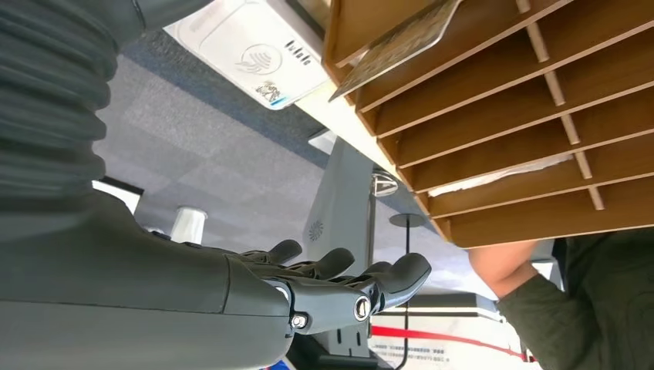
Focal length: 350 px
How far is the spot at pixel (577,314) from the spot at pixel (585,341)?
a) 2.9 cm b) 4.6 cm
b
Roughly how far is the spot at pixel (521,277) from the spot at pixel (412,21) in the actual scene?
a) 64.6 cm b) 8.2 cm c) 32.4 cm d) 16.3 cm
a
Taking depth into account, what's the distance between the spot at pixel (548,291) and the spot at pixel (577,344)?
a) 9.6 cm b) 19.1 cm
a
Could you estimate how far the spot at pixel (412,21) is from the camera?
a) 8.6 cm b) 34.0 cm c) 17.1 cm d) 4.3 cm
c
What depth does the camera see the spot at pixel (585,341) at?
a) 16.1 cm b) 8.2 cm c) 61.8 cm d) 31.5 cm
c
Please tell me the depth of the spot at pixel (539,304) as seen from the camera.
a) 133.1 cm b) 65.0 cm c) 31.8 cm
b
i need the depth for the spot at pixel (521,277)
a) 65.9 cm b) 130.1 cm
a
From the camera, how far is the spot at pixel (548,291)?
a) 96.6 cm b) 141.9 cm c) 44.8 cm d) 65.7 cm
d
